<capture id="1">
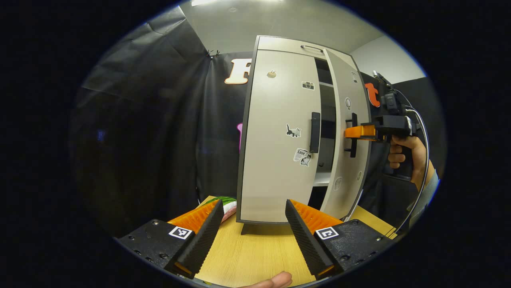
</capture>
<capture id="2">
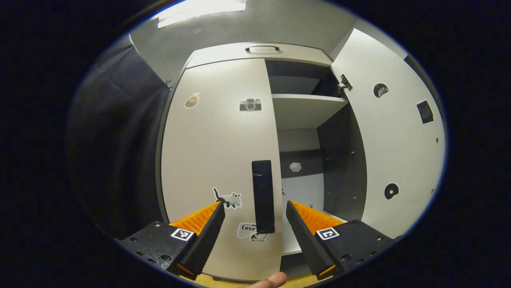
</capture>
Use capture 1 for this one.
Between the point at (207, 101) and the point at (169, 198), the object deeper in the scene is the point at (207, 101).
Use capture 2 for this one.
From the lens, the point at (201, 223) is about 8.8 cm away.
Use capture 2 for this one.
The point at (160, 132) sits 22.1 cm from the camera.
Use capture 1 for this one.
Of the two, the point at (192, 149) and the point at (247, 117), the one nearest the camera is the point at (247, 117).
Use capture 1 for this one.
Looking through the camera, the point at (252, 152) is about 38.7 cm away.
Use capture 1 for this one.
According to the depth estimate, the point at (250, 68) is 38.6 cm from the camera.
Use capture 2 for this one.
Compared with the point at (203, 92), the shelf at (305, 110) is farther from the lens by 9.2 cm.
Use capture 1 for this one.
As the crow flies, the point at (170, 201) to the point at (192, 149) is 40.0 cm.
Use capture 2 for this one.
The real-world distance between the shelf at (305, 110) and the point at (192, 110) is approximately 29.3 cm.
